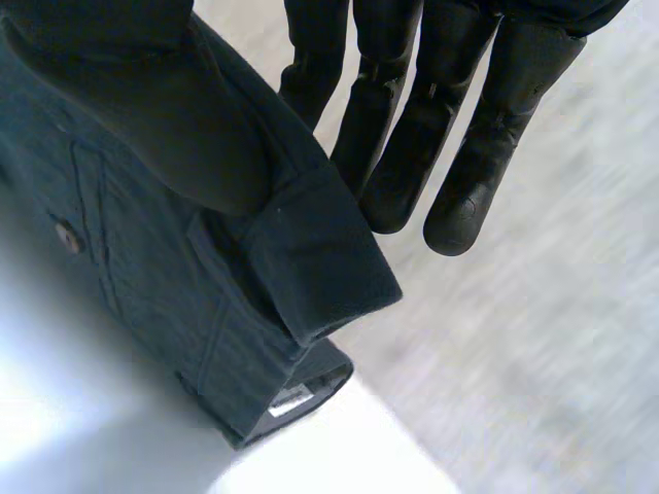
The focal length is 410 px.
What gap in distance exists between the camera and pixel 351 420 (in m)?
0.489

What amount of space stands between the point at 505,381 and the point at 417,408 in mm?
112

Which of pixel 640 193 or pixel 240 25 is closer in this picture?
pixel 640 193

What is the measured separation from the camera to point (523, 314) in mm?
485

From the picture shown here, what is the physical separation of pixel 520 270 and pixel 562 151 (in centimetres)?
15.2

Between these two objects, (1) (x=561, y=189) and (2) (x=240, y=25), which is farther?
(2) (x=240, y=25)

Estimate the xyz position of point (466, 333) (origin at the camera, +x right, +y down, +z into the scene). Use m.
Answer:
(0.176, 0.113, 0.504)

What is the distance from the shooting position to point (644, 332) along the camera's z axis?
0.444 m

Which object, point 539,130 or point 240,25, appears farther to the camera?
point 240,25

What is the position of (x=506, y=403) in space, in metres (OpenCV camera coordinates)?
(0.216, 0.192, 0.482)

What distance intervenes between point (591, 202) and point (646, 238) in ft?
0.221

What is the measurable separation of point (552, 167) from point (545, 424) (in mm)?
305

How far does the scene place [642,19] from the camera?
470 millimetres

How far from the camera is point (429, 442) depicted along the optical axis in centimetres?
50.7

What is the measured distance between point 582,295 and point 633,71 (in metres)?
0.268

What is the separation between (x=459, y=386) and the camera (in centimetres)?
50.1

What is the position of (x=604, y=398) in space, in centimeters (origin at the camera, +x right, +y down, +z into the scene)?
(31.3, 17.4, 45.0)

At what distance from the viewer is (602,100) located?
18.75 inches

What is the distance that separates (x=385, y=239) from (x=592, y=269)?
245 mm

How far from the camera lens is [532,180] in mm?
495

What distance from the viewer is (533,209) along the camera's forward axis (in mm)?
492
